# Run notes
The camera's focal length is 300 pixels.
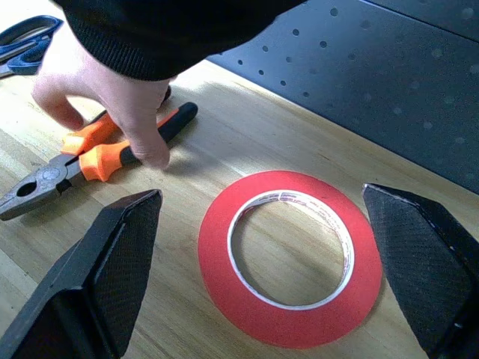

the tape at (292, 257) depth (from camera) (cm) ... 19.6
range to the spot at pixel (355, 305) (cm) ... 17.7
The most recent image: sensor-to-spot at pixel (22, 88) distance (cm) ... 26.8
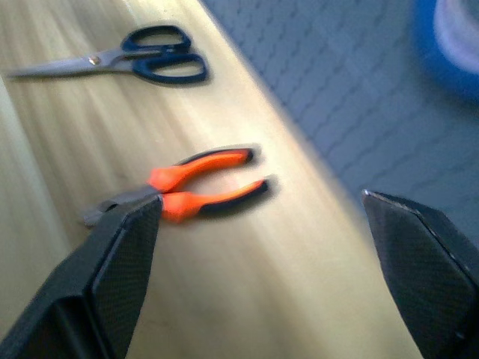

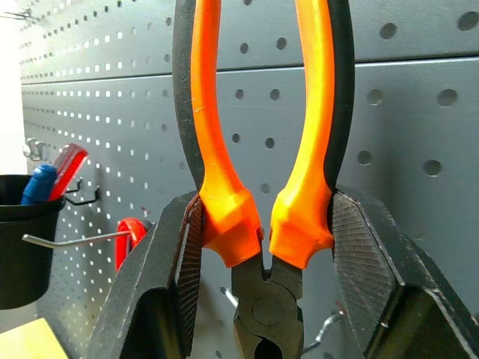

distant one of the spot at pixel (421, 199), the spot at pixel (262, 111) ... spot at pixel (262, 111)
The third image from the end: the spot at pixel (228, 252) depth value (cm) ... 18.9
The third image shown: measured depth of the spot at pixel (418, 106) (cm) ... 11.7
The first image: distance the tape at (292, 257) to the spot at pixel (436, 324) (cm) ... 13.1
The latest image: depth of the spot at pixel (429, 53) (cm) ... 11.3
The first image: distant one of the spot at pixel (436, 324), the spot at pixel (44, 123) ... spot at pixel (44, 123)
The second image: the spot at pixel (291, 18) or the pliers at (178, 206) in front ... pliers at (178, 206)
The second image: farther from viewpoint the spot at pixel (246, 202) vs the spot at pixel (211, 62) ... spot at pixel (211, 62)
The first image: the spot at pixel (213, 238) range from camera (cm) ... 19.4
